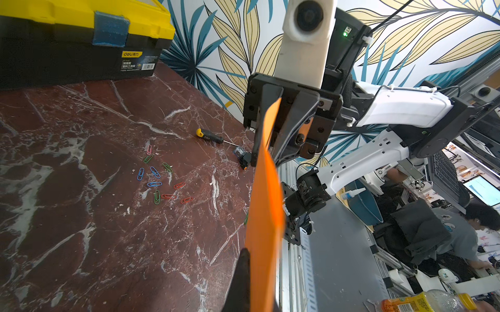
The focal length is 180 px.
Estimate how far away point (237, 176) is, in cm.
51.9
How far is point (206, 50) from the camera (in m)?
0.64
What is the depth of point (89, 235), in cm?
25.1
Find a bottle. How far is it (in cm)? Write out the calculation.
Position in the image: (349, 194)
Opposite edges: (341, 197), (365, 189)
Size in pixels = √((365 - 341)² + (197 - 189)²) = 25 px
True size ≈ 11.4 cm
Depth = focal length × true size / size in pixels = 180 × 11.4 / 25 = 82.1 cm
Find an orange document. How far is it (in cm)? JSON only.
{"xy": [264, 257], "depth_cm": 6.4}
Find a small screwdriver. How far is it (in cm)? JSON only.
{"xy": [204, 133], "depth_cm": 51.1}
